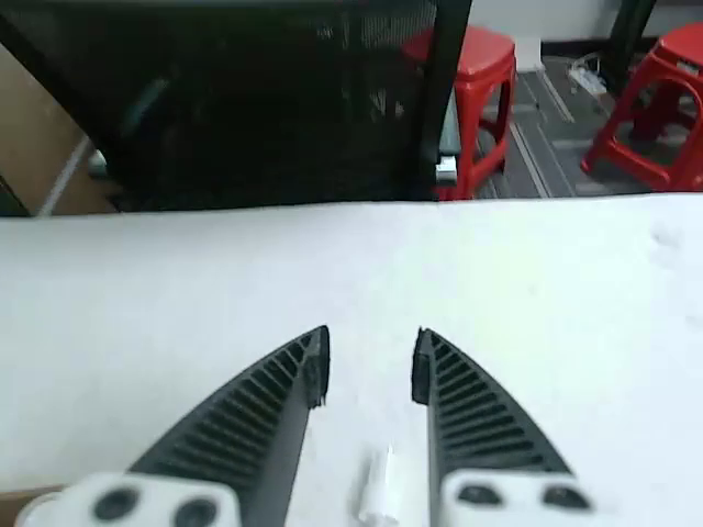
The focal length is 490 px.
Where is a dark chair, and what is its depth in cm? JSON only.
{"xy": [275, 99], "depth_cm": 54.6}
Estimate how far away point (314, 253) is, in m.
0.430
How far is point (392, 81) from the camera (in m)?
0.525
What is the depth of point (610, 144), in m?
1.623
